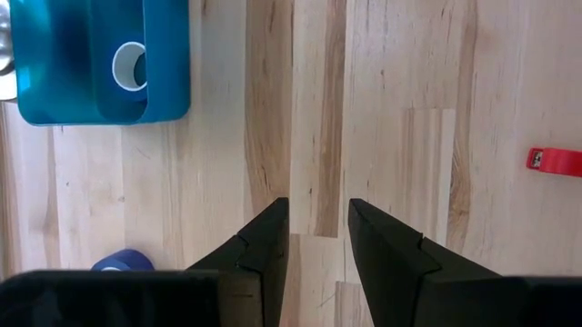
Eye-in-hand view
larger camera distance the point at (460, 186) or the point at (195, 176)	the point at (195, 176)
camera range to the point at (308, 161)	10.2 inches
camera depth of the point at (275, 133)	10.4 inches
